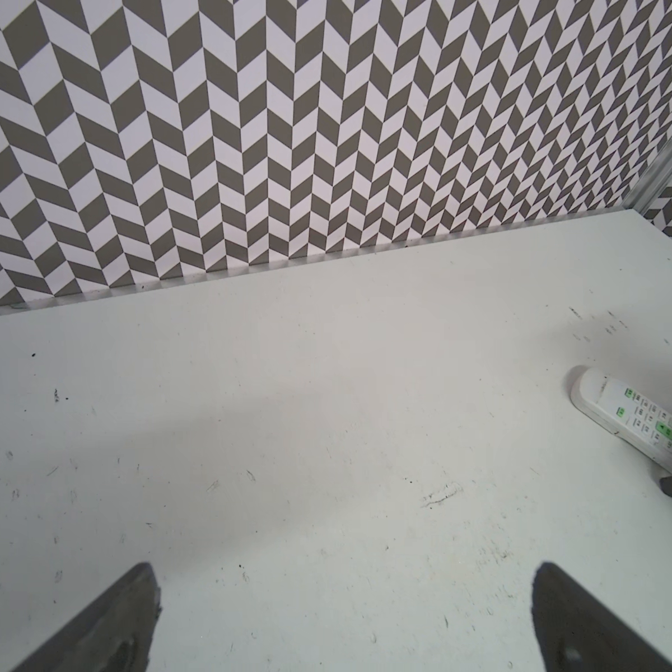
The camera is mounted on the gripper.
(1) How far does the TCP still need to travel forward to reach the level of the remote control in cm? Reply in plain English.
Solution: The axial distance from the jaws to the remote control is 25.1 cm.
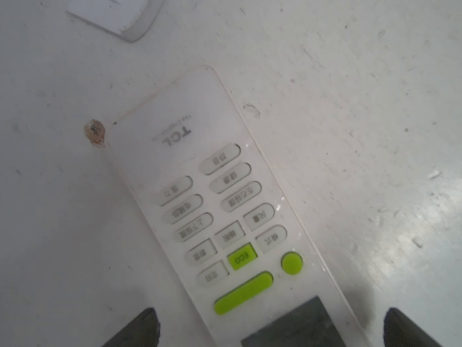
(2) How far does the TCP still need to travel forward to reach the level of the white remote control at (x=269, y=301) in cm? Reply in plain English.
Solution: The axial distance from the jaws to the white remote control is 0.7 cm.
